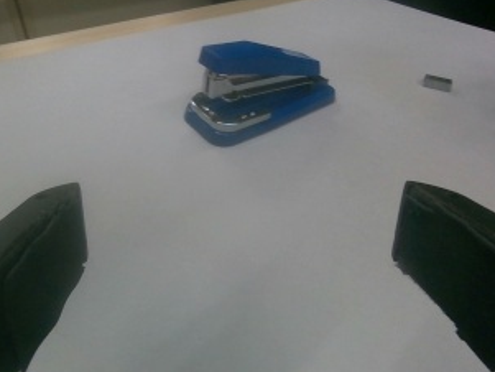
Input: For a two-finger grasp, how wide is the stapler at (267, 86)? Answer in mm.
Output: 69 mm.
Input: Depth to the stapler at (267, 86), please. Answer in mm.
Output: 282 mm.
